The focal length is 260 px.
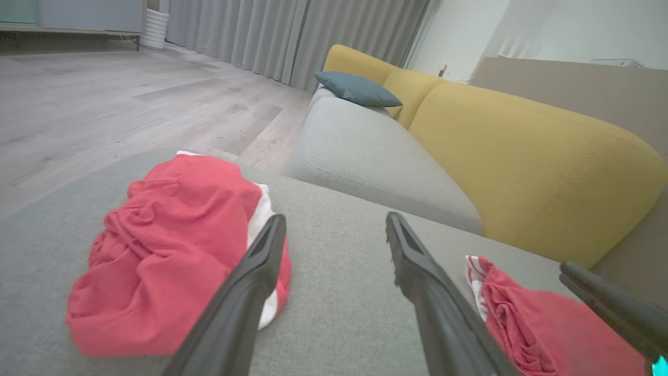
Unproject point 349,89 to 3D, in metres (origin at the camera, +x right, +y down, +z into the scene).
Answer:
(0.100, -0.690, 1.586)

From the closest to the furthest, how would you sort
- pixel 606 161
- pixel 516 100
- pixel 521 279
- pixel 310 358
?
pixel 310 358, pixel 521 279, pixel 606 161, pixel 516 100

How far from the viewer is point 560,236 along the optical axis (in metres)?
0.632

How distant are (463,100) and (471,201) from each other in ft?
1.885

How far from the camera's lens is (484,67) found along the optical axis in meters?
1.590

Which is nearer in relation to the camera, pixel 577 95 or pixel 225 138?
pixel 577 95

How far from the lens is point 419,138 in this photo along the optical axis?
140.5 cm

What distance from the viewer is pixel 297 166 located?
65.0cm

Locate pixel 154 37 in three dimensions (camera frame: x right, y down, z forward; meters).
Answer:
(-1.860, -1.687, 2.550)

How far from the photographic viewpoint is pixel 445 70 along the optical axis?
6.818ft

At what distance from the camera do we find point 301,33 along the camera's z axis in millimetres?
3245

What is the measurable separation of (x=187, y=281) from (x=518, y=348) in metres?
0.288

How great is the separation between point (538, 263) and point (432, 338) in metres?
0.564

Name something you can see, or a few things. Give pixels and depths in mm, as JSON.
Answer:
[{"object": "folded garment", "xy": [527, 319], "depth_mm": 248}, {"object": "yellow sofa", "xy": [522, 157], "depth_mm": 703}, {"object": "crumpled garment", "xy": [172, 245], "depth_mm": 182}, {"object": "blue pillow", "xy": [357, 89], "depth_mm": 1618}]

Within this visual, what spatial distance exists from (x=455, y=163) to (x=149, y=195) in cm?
101.9

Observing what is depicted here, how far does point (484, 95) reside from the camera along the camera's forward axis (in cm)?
101.7

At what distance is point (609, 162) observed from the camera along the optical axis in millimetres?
546

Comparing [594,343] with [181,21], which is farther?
[181,21]
